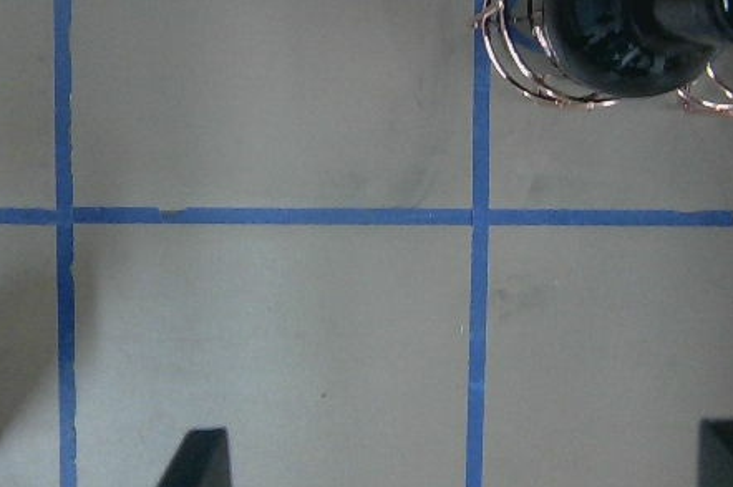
Input: In the wrist camera image, what side-to-side and up-down translation aligns the tool tip with the bottle at pixel (642,4)?
Output: Right by 6.6 centimetres, up by 10.0 centimetres.
Input: how much further forward from the gripper tips to the bottle at pixel (642,4)
Output: 10.0 centimetres.
